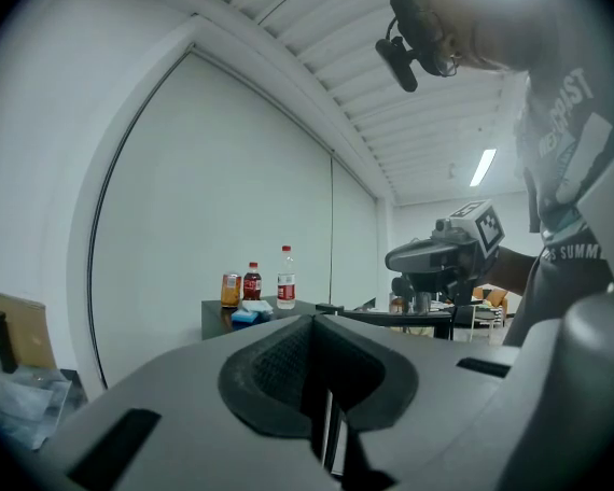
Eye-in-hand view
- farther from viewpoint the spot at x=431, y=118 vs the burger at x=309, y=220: burger not visible
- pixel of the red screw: no red screw in view
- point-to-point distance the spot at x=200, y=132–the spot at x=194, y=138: 5.8 cm
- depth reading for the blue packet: 43.1 cm
